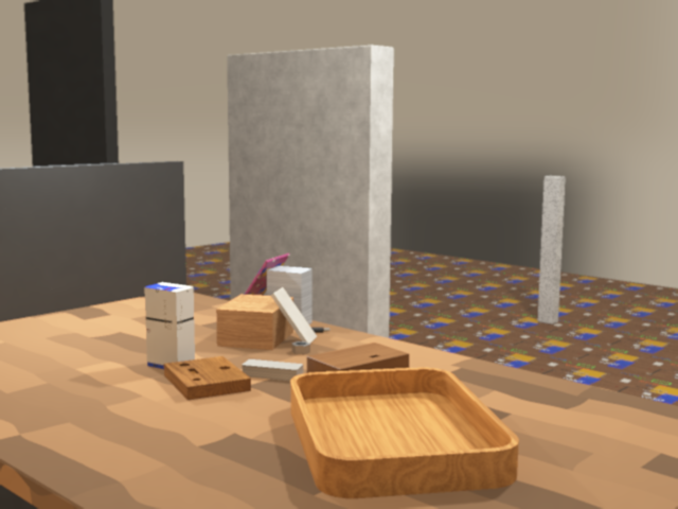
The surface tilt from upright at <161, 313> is 0°.
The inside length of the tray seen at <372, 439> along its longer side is 26.6 cm.
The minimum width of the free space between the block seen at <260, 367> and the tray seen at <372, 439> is 8.7 cm.
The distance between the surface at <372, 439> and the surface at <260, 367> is 28.3 cm.
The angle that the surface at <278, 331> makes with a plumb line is 0°.
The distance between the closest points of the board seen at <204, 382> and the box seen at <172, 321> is 0.6 cm.
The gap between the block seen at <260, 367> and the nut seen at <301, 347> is 9.9 cm.
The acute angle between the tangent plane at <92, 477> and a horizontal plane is 0°.
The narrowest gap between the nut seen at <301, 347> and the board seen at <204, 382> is 12.5 cm.
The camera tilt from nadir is 81°.
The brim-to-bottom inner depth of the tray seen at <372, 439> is 3.2 cm.
